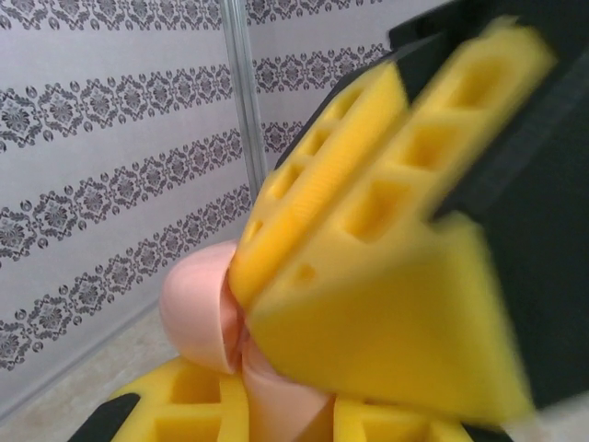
> How far into the scene is the pink charging case at column 198, row 308, counting from the camera (cm)? No need to be exact.
6
> How far into the scene is the spot at column 119, row 320, counting from the camera (cm)? No need to be exact.
61
> How far into the scene is the spot at column 90, row 197, counting from the camera (cm)? No need to be exact.
55
